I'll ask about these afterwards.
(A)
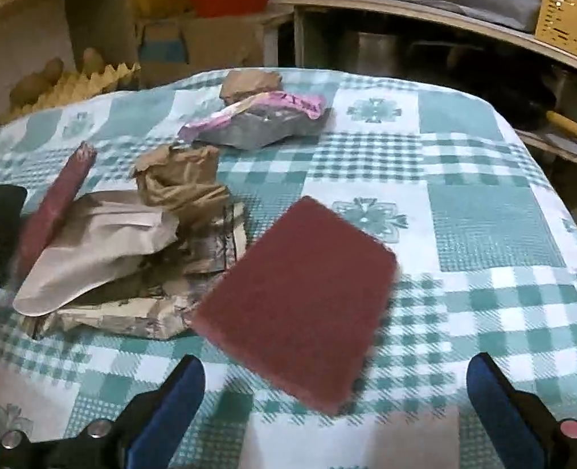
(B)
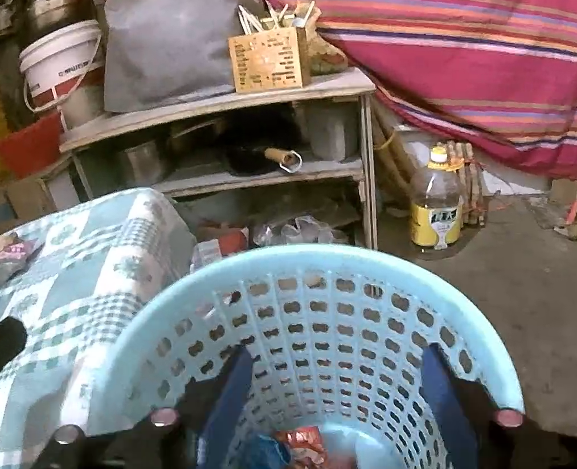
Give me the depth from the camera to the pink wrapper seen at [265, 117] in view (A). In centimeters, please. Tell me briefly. Roughly 23.7 cm from the viewpoint.
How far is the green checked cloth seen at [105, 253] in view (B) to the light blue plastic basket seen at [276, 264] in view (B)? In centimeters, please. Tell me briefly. Best guess: 21.4 cm.
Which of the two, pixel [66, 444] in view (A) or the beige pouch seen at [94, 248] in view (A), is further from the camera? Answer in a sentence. I'd go with the beige pouch seen at [94, 248] in view (A).
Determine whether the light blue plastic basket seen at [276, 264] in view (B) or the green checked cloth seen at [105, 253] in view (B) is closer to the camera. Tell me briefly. The light blue plastic basket is closest.
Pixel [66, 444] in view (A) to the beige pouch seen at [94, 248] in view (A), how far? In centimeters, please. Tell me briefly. My estimate is 9.4 cm.
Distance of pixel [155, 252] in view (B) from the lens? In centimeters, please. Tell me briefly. Roughly 39.2 cm from the viewpoint.
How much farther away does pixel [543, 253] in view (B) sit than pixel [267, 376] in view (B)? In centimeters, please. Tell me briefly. Pixel [543, 253] in view (B) is 61.6 cm farther back.
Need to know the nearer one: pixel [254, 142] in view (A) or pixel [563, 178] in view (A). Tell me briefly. It looks like pixel [254, 142] in view (A) is nearer.
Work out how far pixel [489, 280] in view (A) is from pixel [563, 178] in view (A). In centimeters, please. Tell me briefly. I get 88.4 cm.
